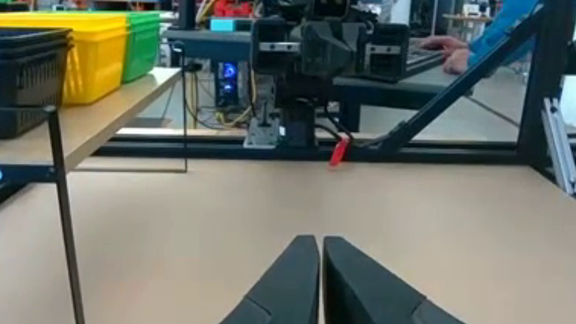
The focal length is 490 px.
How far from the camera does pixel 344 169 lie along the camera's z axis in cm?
54.5

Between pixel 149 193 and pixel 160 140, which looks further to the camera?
pixel 160 140

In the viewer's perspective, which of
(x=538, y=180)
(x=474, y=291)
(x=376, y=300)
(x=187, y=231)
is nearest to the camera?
(x=376, y=300)

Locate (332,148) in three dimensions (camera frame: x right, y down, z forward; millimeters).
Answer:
(52, -16, 588)

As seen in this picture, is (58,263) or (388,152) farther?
(388,152)

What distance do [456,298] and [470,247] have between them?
0.07m

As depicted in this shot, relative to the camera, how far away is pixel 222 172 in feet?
1.72

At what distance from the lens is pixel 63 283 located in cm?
34.6

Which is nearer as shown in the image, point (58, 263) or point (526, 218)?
point (58, 263)

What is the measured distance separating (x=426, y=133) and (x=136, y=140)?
0.35m

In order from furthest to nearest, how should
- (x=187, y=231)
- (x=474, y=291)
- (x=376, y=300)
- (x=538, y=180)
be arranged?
(x=538, y=180)
(x=187, y=231)
(x=474, y=291)
(x=376, y=300)

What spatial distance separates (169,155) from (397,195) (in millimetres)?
259

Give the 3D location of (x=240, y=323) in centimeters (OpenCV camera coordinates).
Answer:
(-0.7, 2.2, 6.7)

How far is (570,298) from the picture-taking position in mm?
350

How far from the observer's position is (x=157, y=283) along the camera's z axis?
1.147 feet

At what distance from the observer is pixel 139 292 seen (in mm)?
340

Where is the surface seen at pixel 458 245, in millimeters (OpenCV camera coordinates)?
(141, 69, 410)

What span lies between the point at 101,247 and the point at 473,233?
0.31 meters

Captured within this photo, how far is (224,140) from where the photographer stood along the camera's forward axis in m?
0.60

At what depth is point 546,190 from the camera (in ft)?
1.67

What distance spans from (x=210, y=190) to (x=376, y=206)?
162mm

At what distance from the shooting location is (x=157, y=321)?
1.035 ft

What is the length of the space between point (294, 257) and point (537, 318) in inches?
11.92
